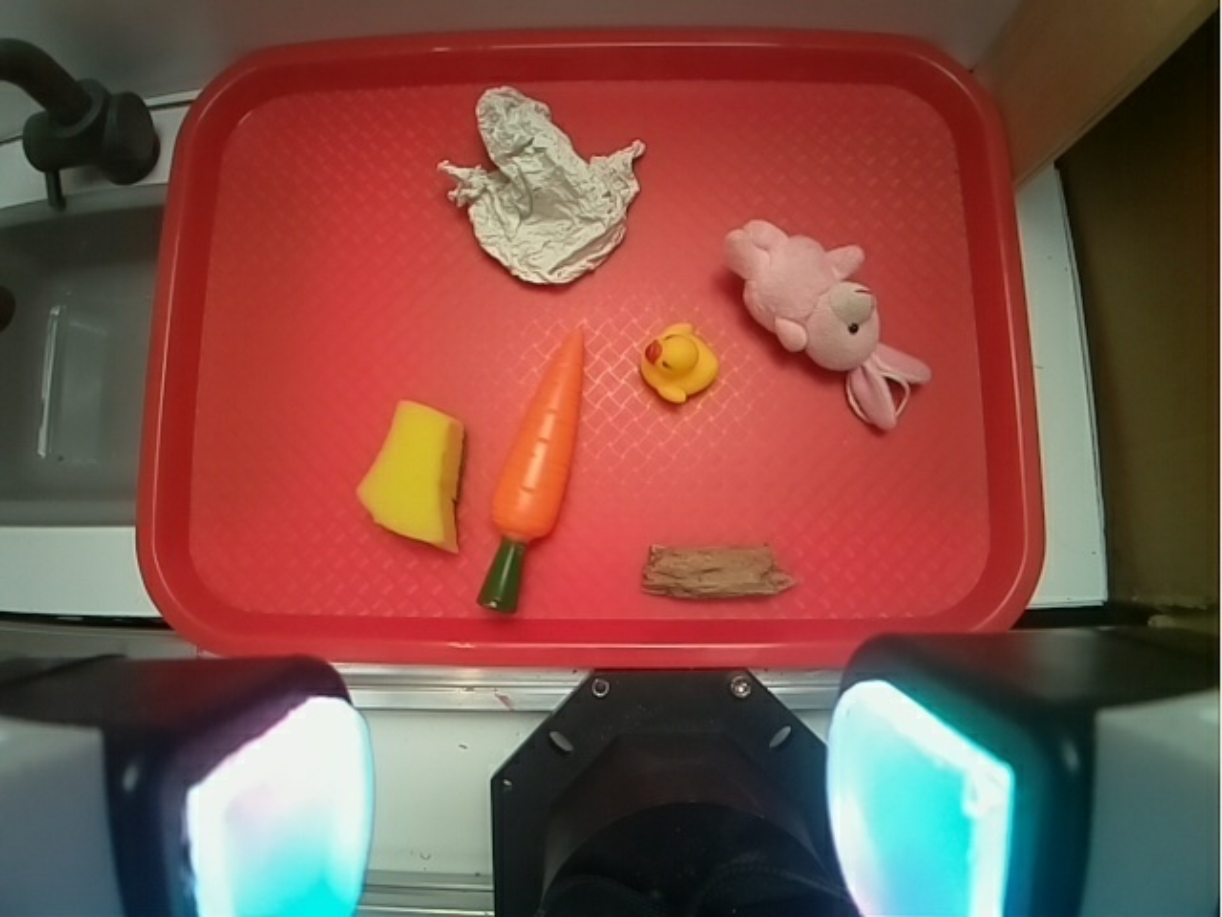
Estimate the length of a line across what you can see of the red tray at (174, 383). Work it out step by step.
Real size ≈ 43.8 cm
Opposite edges: (152, 346), (1029, 351)
Apparent size = √((1029 − 152)² + (351 − 346)²) = 877 px
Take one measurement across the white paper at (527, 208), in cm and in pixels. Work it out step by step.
Real size ≈ 7.1 cm
Opposite edges: (504, 266), (561, 130)
Apparent size = √((561 − 504)² + (266 − 130)²) = 147 px
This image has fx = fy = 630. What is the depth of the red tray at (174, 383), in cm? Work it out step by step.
Depth = focal length × real size ÷ apparent size = 630 × 43.8 ÷ 877 = 31.5 cm
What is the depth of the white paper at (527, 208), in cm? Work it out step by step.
Depth = focal length × real size ÷ apparent size = 630 × 7.1 ÷ 147 = 30.4 cm
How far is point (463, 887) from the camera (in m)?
0.294
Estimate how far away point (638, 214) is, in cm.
32.2
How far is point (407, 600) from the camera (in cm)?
30.6
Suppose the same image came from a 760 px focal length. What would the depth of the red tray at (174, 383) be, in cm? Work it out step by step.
Depth = focal length × real size ÷ apparent size = 760 × 43.8 ÷ 877 = 38.0 cm
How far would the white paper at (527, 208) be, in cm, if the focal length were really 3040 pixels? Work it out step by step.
Depth = focal length × real size ÷ apparent size = 3040 × 7.1 ÷ 147 = 146.8 cm
